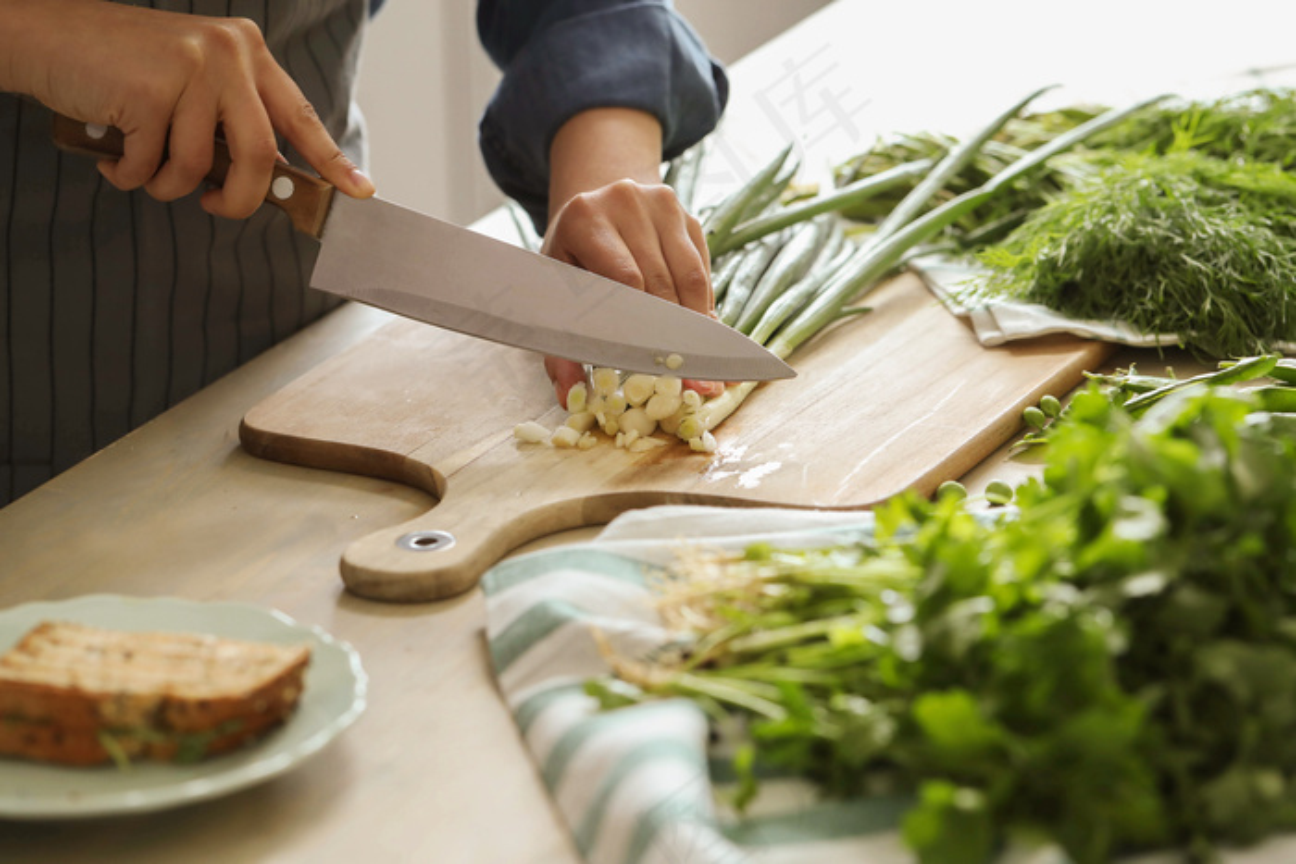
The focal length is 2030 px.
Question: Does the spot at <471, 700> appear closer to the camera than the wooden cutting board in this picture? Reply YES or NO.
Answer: YES

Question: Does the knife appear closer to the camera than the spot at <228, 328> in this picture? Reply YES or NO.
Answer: YES

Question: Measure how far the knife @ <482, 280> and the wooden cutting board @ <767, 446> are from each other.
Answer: 5.3in

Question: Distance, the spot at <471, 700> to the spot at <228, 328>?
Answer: 14.4in

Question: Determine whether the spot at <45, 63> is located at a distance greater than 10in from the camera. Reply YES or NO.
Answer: YES

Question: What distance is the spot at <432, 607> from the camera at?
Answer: 28.6in

